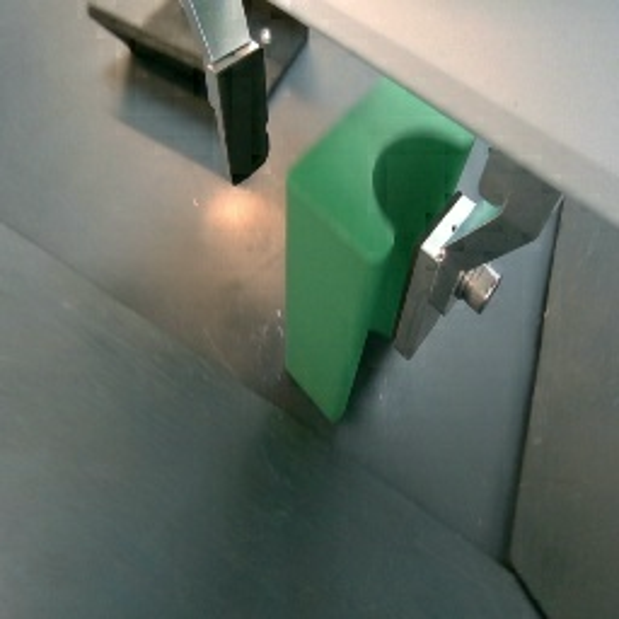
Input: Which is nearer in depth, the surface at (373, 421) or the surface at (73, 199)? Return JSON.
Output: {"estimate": "surface at (373, 421)"}
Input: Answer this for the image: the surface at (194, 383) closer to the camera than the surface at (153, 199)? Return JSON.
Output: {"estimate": true}
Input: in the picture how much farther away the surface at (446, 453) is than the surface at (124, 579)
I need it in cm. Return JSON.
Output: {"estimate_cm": 9}
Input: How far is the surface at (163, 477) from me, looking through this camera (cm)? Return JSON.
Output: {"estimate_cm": 12}
